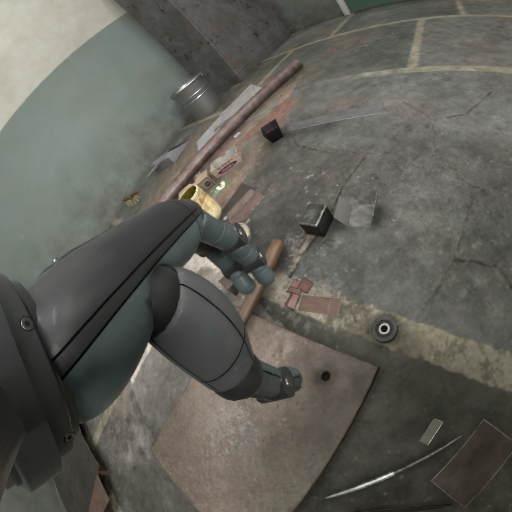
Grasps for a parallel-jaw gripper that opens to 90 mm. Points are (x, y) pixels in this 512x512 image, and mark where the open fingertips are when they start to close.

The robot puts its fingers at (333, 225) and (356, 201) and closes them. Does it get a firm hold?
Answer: No

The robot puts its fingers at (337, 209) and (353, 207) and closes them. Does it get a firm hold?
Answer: Yes

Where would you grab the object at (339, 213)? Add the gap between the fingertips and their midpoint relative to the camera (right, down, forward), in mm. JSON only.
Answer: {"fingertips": [[342, 227], [347, 199]], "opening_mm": 73, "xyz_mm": [181, -87, 507]}

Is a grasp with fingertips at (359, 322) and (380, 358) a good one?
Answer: No

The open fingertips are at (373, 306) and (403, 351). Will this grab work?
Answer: Yes

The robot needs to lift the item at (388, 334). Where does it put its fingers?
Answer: [[368, 341], [402, 319]]

